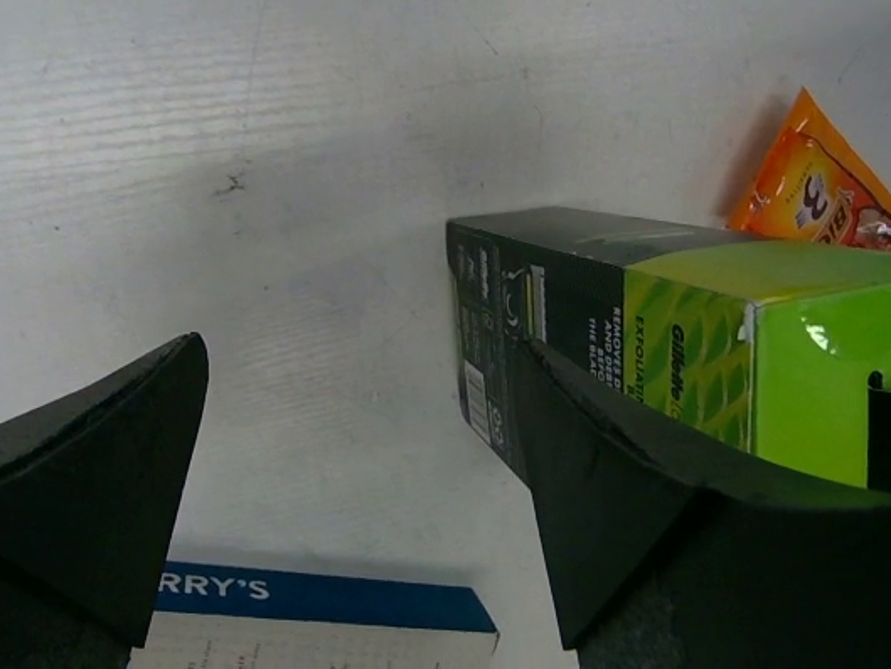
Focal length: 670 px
Question: For the next grasp on the black-and-lime-green box @ (x=755, y=339), shift left or shift right? Return JSON.
Answer: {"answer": "right"}

